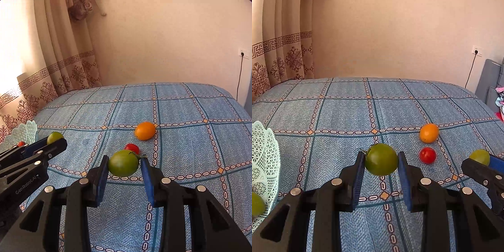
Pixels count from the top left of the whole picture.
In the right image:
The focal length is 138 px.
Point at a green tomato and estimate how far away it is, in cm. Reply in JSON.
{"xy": [381, 159], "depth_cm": 11.0}
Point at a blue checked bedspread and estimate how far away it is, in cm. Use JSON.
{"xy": [341, 113], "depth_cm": 29.4}
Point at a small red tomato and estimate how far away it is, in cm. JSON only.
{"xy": [427, 155], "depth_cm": 21.0}
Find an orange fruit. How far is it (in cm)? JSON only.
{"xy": [428, 133], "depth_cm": 24.4}
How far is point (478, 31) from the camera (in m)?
0.892
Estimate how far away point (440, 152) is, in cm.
24.1
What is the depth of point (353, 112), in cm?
30.4
